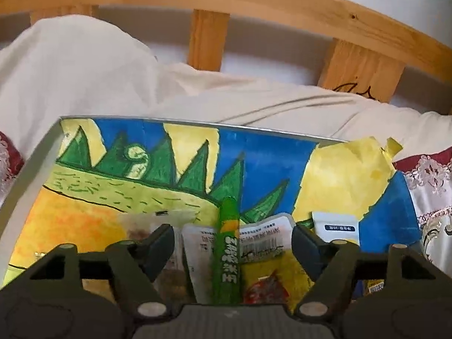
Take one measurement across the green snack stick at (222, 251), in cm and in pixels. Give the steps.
Physical span ≈ 1.7 cm
Edges: (213, 251), (238, 251)
Span in pixels = 238 - 213 = 25 px
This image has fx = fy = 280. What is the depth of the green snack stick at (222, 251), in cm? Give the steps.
Distance from the camera = focal length * physical span / span in pixels = 280 * 1.7 / 25 = 19.0 cm
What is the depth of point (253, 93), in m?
0.317
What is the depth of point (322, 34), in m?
0.328
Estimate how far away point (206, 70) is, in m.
0.328
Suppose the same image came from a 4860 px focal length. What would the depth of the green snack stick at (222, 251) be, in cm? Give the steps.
Distance from the camera = focal length * physical span / span in pixels = 4860 * 1.7 / 25 = 330.5 cm
